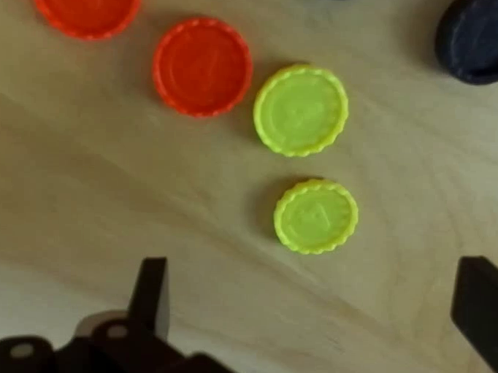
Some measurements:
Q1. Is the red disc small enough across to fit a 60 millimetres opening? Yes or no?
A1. Yes

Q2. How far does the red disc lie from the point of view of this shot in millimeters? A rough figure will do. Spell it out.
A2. One hundred seventy-two millimetres

